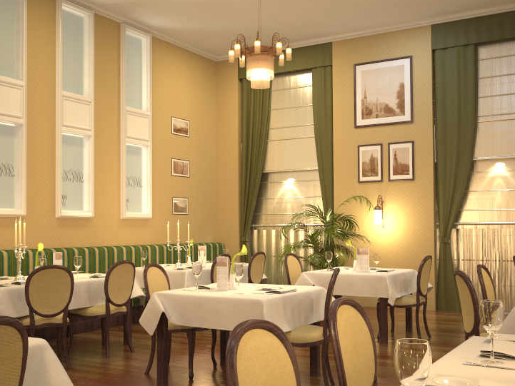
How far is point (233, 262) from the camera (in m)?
5.244
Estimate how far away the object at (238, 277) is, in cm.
491.0
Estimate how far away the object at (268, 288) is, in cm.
522.0
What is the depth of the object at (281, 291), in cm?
503.2
